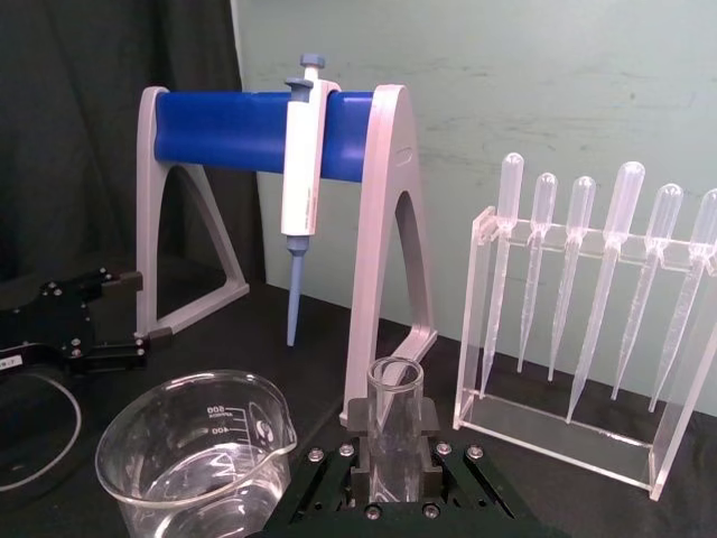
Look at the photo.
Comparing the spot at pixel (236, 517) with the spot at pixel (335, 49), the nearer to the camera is the spot at pixel (236, 517).
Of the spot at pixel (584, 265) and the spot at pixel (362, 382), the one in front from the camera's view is the spot at pixel (362, 382).
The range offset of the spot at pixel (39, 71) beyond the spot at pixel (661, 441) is 335 millimeters.
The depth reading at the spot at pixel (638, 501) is 318 millimeters.
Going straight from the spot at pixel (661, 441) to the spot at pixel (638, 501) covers 48 millimeters.
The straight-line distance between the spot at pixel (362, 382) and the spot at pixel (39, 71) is 690 millimeters.
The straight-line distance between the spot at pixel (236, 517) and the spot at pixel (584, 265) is 667 millimeters.
